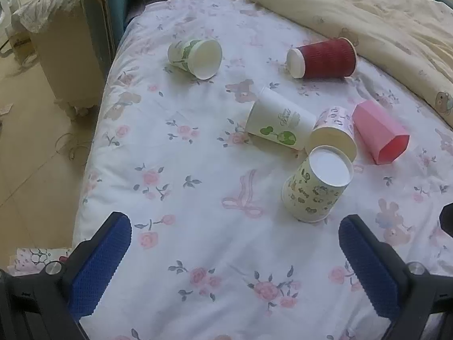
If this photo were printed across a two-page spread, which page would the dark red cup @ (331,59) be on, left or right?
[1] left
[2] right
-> [2]
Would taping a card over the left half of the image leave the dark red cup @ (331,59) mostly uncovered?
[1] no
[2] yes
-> [2]
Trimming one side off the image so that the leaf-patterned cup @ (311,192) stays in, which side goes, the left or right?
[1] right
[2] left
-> [2]
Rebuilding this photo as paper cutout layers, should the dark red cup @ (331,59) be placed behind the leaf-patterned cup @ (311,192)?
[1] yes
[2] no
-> [1]
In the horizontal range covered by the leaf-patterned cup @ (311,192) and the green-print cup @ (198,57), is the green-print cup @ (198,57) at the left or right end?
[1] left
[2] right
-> [1]
